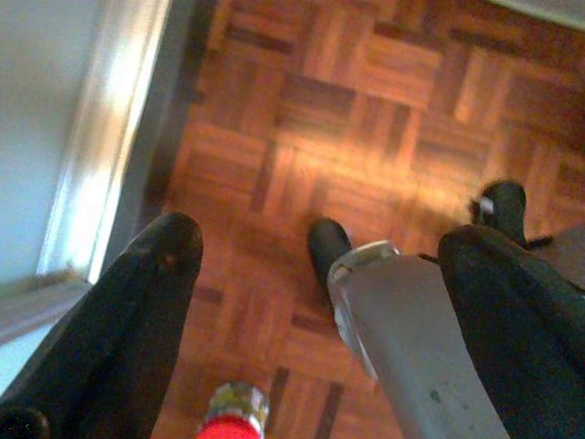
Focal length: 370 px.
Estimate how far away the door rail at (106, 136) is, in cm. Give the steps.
True size ~ 8.0 cm
Opposite edges: (73, 128), (132, 143)
Size in pixels = sqrt((132 - 73)**2 + (143 - 128)**2) = 61 px
Distance = focal length * true size / size in pixels = 370 * 8.0 / 61 = 48.5 cm
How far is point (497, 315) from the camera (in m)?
0.077
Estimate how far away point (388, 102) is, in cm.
63.4
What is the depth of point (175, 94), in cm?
58.4
